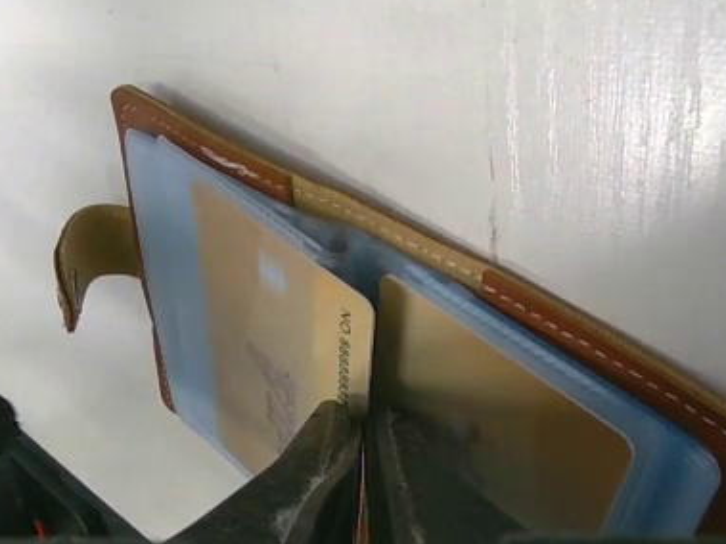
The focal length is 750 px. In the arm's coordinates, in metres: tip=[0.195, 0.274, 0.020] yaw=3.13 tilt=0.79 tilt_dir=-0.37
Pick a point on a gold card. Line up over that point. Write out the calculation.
Gold card: at (541, 454)
Where the gripper would land: (403, 389)
Offset right in the picture ≈ 0.036 m
Offset up in the picture ≈ 0.011 m, ignoring height (the point only appears below the landing spot because of the viewpoint)
Picture right, in the arm's axes = (cos(yaw), sin(yaw)) = (cos(3.13), sin(3.13)) = (-1.000, 0.012)
Picture up, in the arm's axes = (-sin(yaw), cos(yaw)) = (-0.012, -1.000)
Move = offset right * picture right + offset up * picture up = 0.036 * (-1.000, 0.012) + 0.011 * (-0.012, -1.000) = (-0.036, -0.011) m
New position = tip + move = (0.195, 0.274) + (-0.036, -0.011) = (0.159, 0.263) m
Length of the move = sqrt((-0.036)^2 + (-0.011)^2) = 0.038 m
Lined up to begin with (within 0.02 m)? 0.038 >= 0.02, so no
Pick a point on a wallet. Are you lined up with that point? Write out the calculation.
Wallet: at (297, 295)
Where the gripper would land: (403, 389)
Offset right in the picture ≈ -0.019 m
Offset up in the picture ≈ 0.020 m
Picture right, in the arm's axes = (cos(yaw), sin(yaw)) = (cos(3.13), sin(3.13)) = (-1.000, 0.012)
Picture up, in the arm's axes = (-sin(yaw), cos(yaw)) = (-0.012, -1.000)
Move = offset right * picture right + offset up * picture up = -0.019 * (-1.000, 0.012) + 0.020 * (-0.012, -1.000) = (0.019, -0.020) m
New position = tip + move = (0.195, 0.274) + (0.019, -0.020) = (0.214, 0.254) m
Length of the move = sqrt(0.019^2 + (-0.020)^2) = 0.028 m
Lined up (within 0.02 m)? 0.028 >= 0.02, so no
